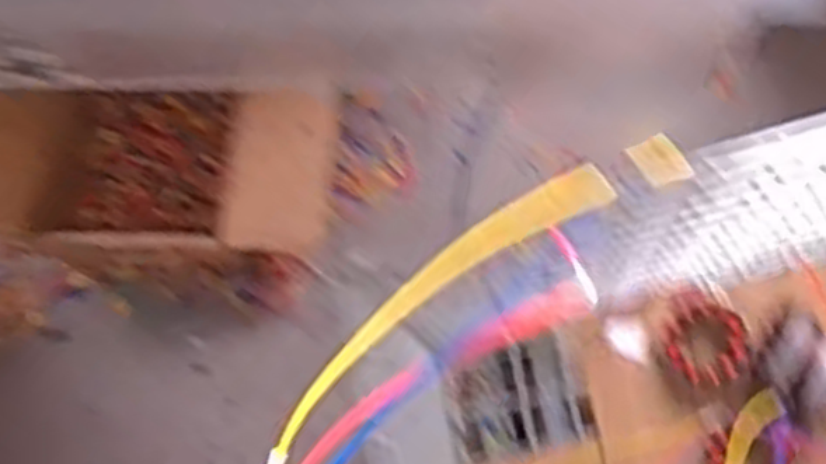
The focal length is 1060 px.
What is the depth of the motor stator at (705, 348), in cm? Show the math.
Edges: (704, 291), (704, 394)
Actual span ≈ 10.3 cm
Span in the image = 394 - 291 = 103 px
Distance = focal length × actual span / span in the image = 1060 × 10.3 / 103 = 106.0 cm
